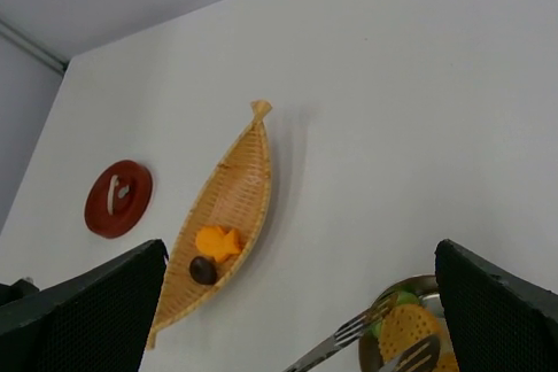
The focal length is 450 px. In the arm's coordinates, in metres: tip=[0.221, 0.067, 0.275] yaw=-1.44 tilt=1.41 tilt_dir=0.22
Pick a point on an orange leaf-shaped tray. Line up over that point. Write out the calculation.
Orange leaf-shaped tray: at (232, 200)
Going straight down, the gripper lands at: (461, 356)
Error right in the image ~ -0.228 m
Error up in the image ~ 0.187 m
Image right, in the arm's axes = (cos(yaw), sin(yaw)) = (cos(-1.44), sin(-1.44)) = (0.130, -0.991)
Image up, in the arm's axes = (-sin(yaw), cos(yaw)) = (0.991, 0.130)
Move = error right * image right + error up * image up = -0.228 * (0.130, -0.991) + 0.187 * (0.991, 0.130) = (0.156, 0.250) m
Goal = tip + move = (0.221, 0.067) + (0.156, 0.250) = (0.377, 0.317) m
Length of the move = sqrt(0.156**2 + 0.250**2) = 0.295 m
Already lined up (within 0.02 m)? 0.295 >= 0.02, so no
